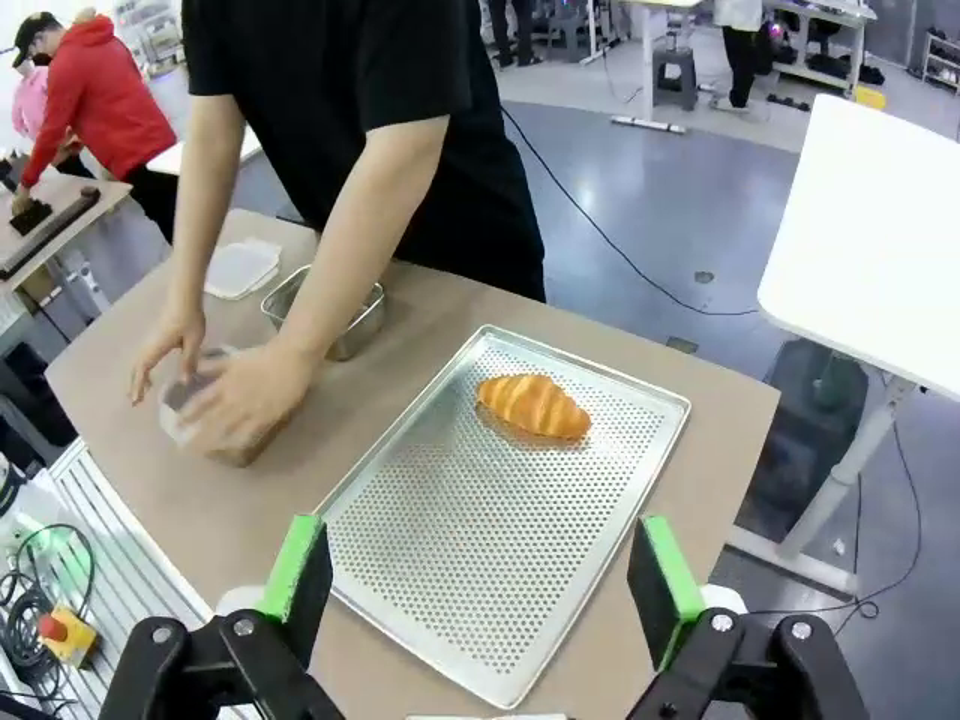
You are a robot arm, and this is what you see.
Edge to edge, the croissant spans 64mm.
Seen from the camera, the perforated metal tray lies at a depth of 560mm.
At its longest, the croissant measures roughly 133mm.
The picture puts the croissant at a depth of 611mm.
